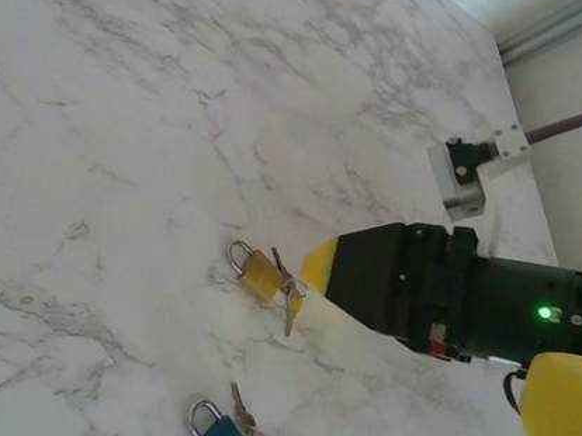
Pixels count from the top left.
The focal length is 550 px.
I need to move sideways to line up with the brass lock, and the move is 0.9cm right.
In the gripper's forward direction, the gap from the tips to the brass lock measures 20.4cm.
